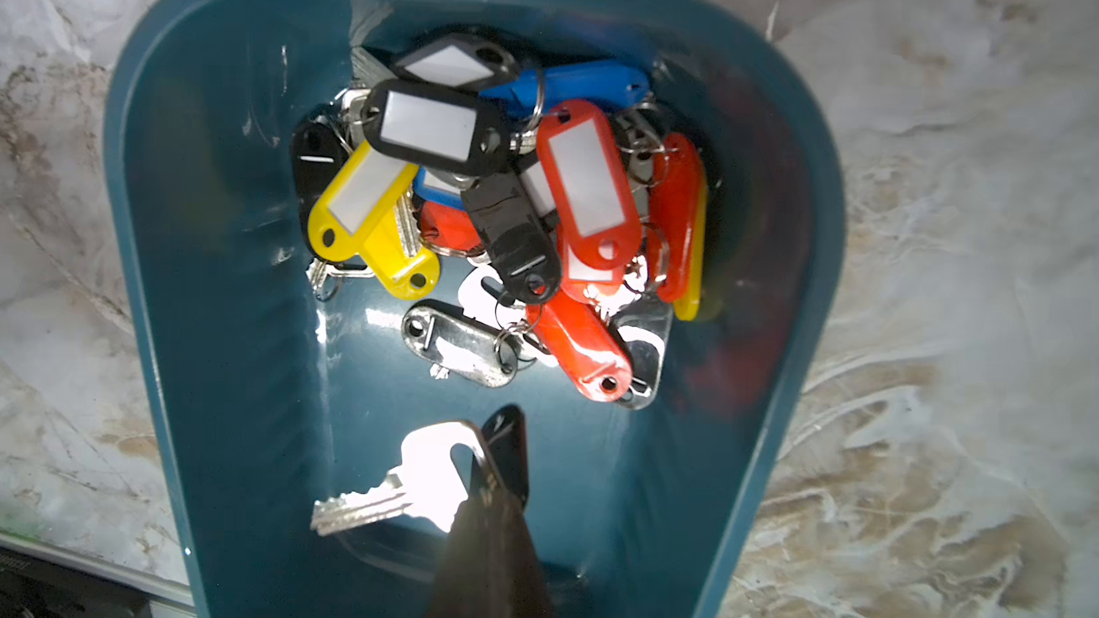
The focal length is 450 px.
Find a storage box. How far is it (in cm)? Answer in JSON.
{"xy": [194, 287], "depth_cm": 13.2}
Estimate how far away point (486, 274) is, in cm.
16.7
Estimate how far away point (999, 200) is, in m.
0.133
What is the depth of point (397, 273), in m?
0.162
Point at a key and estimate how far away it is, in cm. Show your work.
Position in the image: (504, 203)
Edge pixels: (485, 177), (547, 301)
Size in pixels = √((547 - 485)² + (301 - 177)²) = 139 px
Real size ≈ 4.3 cm
Depth = focal length · real size / size in pixels = 450 · 4.3 / 139 = 13.9 cm
